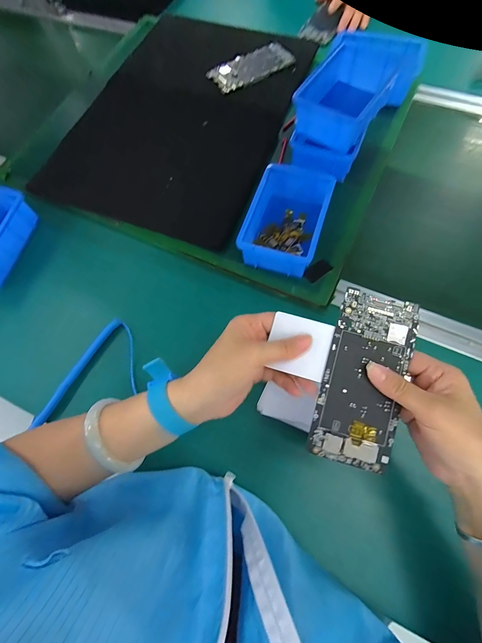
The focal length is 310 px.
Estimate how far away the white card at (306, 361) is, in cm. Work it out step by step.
Opposite edges: (268, 338), (328, 355)
Real size ≈ 5.9 cm
Size in the image = √((328 − 268)² + (355 − 338)²) = 62 px
Distance = focal length × real size ÷ size in the image = 310 × 5.9 ÷ 62 = 29.5 cm
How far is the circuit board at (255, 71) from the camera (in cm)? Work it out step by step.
Opposite edges: (213, 82), (288, 51)
Real size ≈ 15.2 cm
Size in the image = √((288 − 213)² + (82 − 51)²) = 81 px
Distance = focal length × real size ÷ size in the image = 310 × 15.2 ÷ 81 = 58.2 cm
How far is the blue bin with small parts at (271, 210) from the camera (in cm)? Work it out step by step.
Opposite edges: (300, 168), (269, 271)
Real size ≈ 15.1 cm
Size in the image = √((300 − 269)² + (271 − 168)²) = 108 px
Distance = focal length × real size ÷ size in the image = 310 × 15.1 ÷ 108 = 43.3 cm
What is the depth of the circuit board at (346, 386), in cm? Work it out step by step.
Opposite edges: (386, 300), (343, 463)
Real size ≈ 15.4 cm
Size in the image = √((386 − 343)² + (463 − 300)²) = 169 px
Distance = focal length × real size ÷ size in the image = 310 × 15.4 ÷ 169 = 28.2 cm
